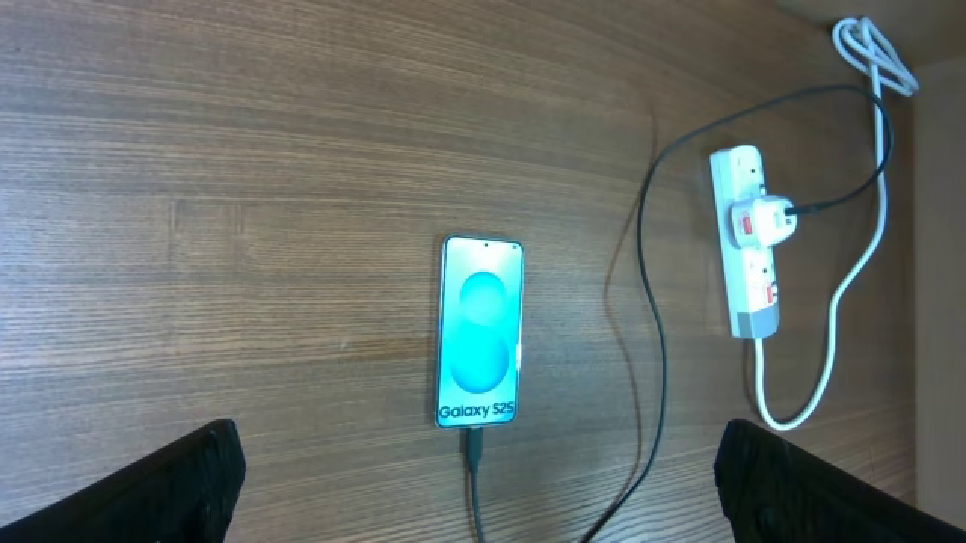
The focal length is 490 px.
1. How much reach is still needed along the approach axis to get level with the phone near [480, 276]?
27.1 centimeters from the fingertips.
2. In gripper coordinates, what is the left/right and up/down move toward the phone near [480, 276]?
It's 0.3 centimeters to the left and 9.9 centimeters down.
